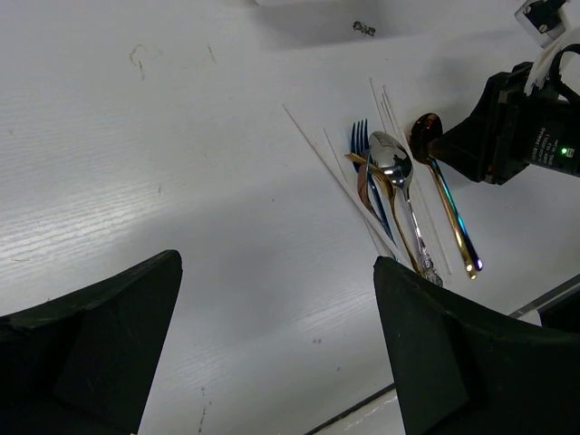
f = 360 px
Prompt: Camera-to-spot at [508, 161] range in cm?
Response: 32cm

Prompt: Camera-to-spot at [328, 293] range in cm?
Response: 37cm

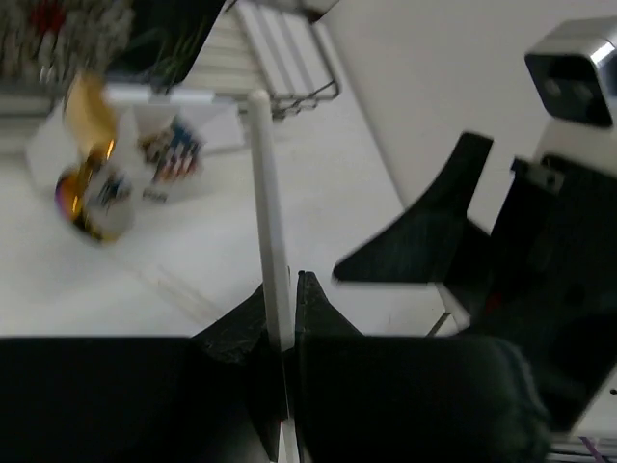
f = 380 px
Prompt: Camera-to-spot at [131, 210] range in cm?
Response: 21cm

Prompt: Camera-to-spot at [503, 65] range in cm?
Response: 67cm

